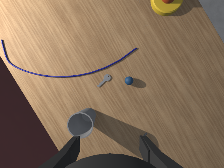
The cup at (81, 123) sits 39.3 centimeters from the camera.
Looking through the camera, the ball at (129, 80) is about 37.9 centimeters away.
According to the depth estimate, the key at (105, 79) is 40.5 centimeters from the camera.
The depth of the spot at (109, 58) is 40.5 centimeters.
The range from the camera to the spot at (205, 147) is 40.3 centimeters.
